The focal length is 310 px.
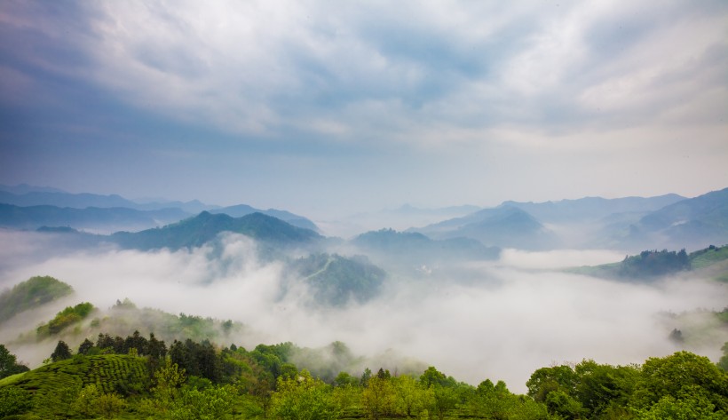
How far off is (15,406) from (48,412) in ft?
39.1

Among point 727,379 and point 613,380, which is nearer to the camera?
point 727,379

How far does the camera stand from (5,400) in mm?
62625

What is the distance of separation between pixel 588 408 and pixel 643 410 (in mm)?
44426

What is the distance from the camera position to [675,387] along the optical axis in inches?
1951

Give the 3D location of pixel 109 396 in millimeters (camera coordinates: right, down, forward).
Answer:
(-63575, 46600, 78312)

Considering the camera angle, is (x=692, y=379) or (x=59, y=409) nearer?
(x=692, y=379)

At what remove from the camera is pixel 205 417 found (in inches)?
1849

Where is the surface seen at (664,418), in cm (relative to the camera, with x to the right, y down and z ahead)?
(3744, 2599, 3903)

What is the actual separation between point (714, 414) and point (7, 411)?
4604 inches

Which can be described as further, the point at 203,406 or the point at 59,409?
the point at 59,409

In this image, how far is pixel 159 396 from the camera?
252 feet

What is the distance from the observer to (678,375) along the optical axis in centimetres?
5031

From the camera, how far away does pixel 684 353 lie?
173 feet

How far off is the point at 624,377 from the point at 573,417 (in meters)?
15.8

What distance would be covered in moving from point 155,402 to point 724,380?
11435 cm

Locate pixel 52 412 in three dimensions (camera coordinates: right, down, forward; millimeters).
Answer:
(-72190, 46960, 72688)

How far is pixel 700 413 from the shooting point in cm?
4134

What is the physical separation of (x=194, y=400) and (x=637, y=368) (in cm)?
9598

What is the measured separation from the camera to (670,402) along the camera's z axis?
41062 millimetres

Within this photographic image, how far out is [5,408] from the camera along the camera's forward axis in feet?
202
